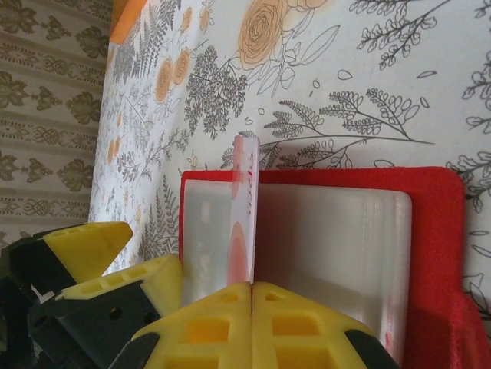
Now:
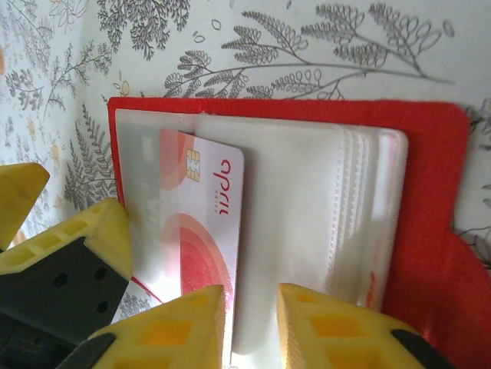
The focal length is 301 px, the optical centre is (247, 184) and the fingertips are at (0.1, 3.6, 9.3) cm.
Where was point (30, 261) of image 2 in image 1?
[97, 292]
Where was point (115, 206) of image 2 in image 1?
[174, 260]
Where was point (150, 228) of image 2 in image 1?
[200, 283]
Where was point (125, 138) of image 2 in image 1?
[189, 203]
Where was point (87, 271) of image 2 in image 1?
[137, 311]
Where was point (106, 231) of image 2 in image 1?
[161, 280]
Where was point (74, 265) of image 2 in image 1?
[128, 303]
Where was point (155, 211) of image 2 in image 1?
[205, 267]
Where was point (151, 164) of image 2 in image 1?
[207, 225]
